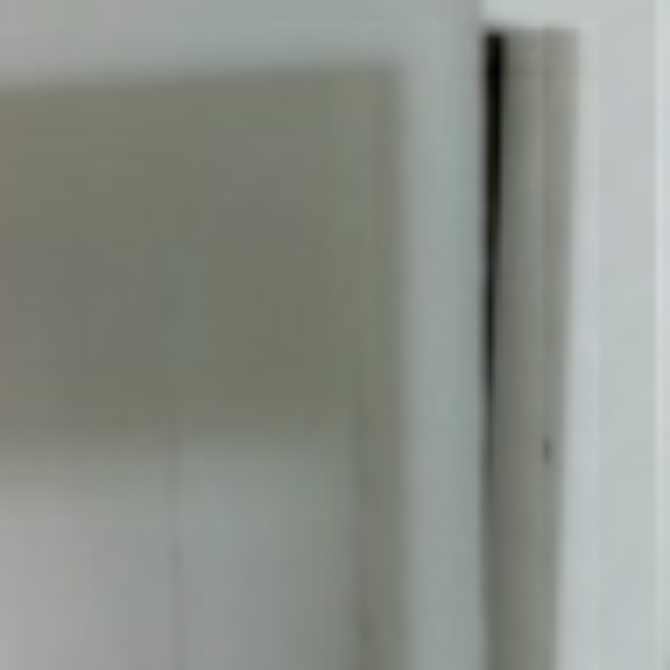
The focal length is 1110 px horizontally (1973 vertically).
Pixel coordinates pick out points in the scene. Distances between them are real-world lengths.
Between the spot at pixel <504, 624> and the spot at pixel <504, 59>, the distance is 0.057 meters.
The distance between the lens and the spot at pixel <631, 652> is 0.181 meters.
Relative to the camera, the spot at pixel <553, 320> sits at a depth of 0.179 meters.
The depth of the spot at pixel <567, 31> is 0.175 meters.
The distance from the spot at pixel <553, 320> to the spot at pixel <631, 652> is 0.033 meters.
